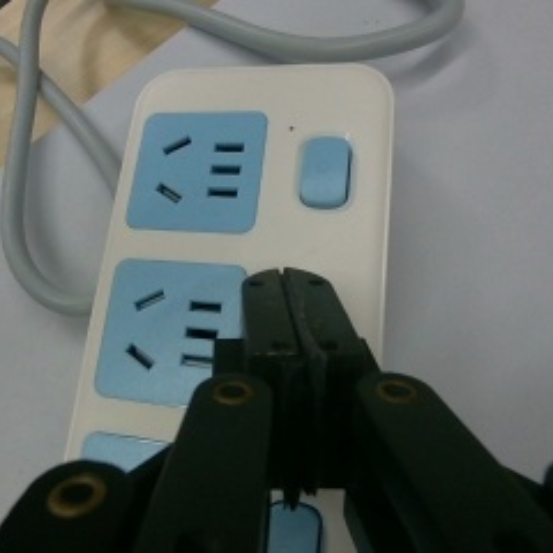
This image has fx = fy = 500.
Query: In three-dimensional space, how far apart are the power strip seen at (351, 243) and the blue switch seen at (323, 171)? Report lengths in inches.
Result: 0.8 in
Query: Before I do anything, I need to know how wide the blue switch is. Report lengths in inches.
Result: 0.5 in
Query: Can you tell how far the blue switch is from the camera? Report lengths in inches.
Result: 4.8 in
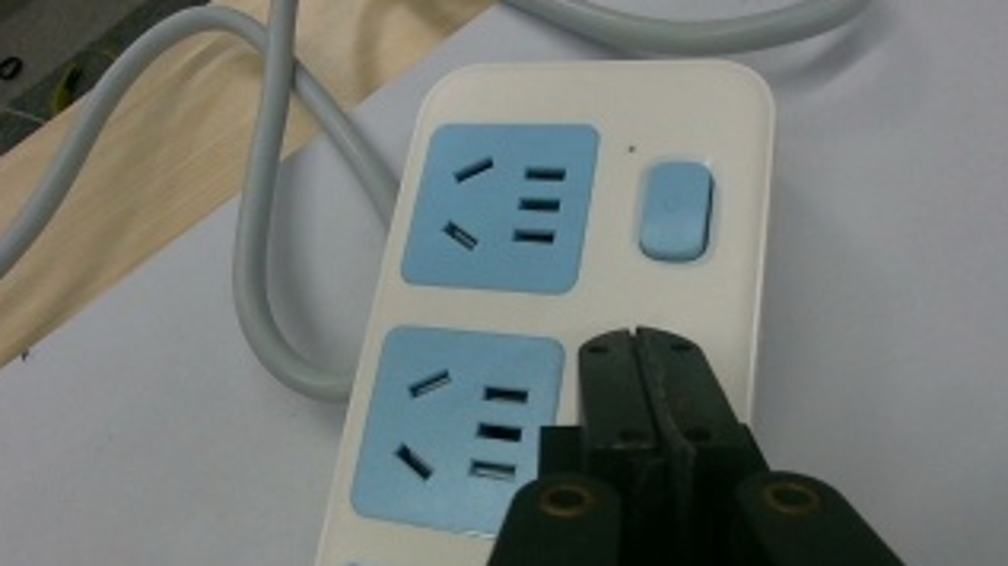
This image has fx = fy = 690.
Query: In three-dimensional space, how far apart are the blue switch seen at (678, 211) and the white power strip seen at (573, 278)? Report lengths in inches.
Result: 0.8 in
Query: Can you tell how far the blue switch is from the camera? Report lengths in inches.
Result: 4.7 in
